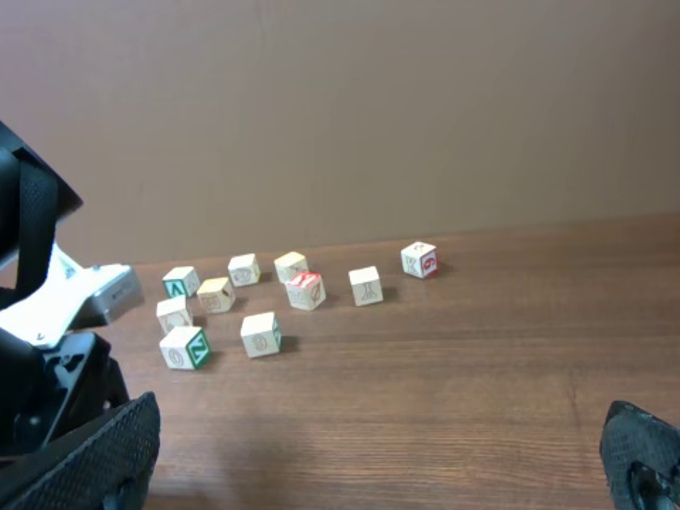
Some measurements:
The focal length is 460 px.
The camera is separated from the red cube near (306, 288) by 0.497 metres.
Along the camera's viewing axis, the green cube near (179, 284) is 0.591 metres out.
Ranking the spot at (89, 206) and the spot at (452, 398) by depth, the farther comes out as the spot at (89, 206).
